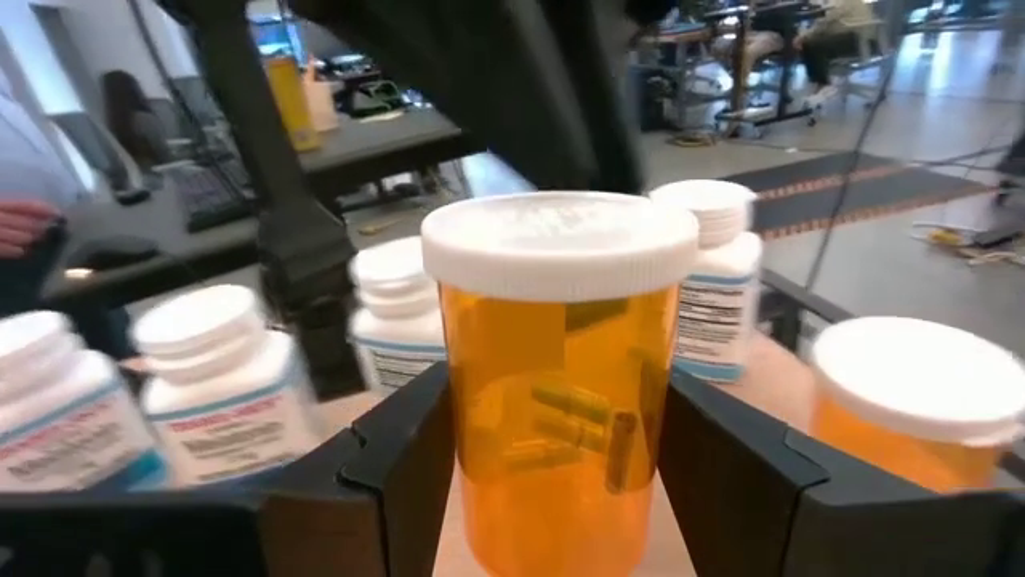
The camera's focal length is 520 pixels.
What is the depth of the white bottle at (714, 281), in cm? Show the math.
Actual size ≈ 9.5 cm
Edges: (700, 180), (729, 381)
Apparent size = √((729 - 700)² + (381 - 180)²) = 203 px
Distance from the camera = focal length · actual size / apparent size = 520 · 9.5 / 203 = 24.3 cm
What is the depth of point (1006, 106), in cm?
366.3
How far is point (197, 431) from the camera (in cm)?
18.5
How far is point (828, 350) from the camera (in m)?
0.153
